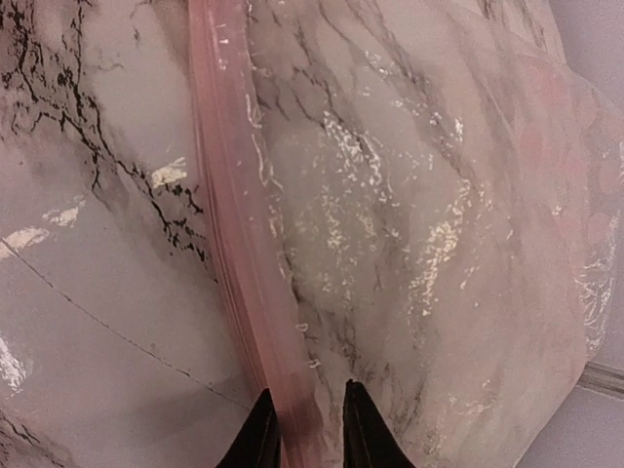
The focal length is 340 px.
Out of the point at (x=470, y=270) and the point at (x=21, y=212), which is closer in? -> The point at (x=21, y=212) is nearer the lens.
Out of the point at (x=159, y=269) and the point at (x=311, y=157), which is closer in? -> The point at (x=159, y=269) is nearer the lens.
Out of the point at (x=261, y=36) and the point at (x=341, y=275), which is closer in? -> The point at (x=261, y=36) is nearer the lens.
